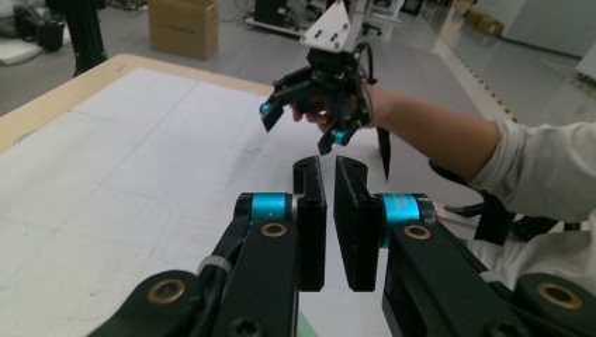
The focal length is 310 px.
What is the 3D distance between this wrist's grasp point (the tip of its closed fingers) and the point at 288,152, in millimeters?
384

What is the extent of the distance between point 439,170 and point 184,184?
43.3cm

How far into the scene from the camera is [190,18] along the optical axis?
206.7 cm

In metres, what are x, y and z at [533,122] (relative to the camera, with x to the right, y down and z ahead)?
(1.964, -0.378, 2.527)

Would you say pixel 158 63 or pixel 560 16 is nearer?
pixel 158 63

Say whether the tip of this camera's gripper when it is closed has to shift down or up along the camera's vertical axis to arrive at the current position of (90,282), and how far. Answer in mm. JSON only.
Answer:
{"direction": "down", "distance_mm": 98}

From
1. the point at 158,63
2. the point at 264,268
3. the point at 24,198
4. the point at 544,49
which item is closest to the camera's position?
the point at 264,268

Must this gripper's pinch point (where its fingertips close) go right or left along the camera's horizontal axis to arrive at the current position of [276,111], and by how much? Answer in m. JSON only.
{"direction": "left", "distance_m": 0.038}

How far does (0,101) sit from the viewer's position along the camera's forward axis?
144.5 centimetres

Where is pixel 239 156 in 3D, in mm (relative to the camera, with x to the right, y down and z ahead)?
(-88, -17, 462)

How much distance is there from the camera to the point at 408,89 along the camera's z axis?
2599mm

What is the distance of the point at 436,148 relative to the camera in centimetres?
47.7

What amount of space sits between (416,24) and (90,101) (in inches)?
216.47

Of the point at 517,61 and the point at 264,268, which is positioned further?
the point at 517,61

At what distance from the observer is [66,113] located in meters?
0.459

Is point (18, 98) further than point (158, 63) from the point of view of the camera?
Yes

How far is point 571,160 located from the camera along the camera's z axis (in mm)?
413

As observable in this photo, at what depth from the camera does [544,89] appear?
3.396 m

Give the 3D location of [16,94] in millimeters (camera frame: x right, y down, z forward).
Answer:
(-1405, -365, 1510)

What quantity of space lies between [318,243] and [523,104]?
3.524 metres

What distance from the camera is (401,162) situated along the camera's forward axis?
5.545 feet

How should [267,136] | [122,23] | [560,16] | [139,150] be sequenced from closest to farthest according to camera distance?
[139,150] < [267,136] < [122,23] < [560,16]

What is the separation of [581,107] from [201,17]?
3.767 metres

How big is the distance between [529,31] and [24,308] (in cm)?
588.9

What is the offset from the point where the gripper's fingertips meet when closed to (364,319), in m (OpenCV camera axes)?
(0.057, 0.144, 0.190)

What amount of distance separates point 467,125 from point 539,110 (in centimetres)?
310.9

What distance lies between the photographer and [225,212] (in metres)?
0.374
